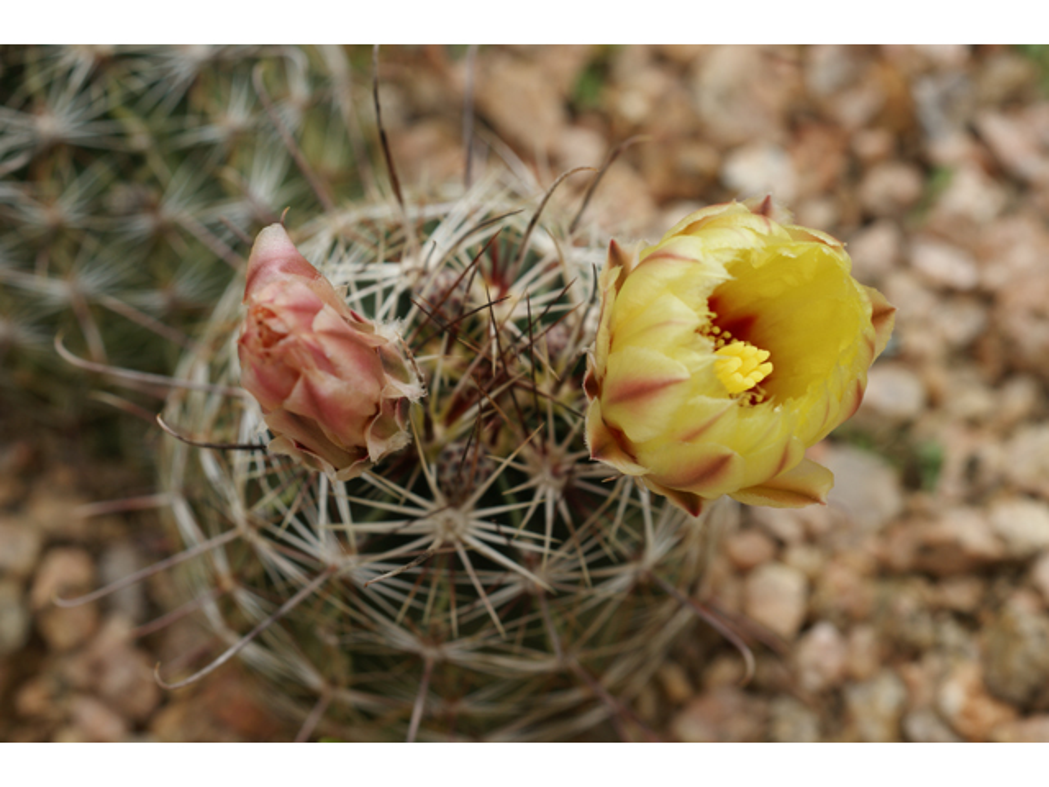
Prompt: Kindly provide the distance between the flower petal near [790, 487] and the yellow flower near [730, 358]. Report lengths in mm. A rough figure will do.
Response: 19 mm

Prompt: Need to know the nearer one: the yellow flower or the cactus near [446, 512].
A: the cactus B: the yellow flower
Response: B

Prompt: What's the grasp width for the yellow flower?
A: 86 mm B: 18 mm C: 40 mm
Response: C

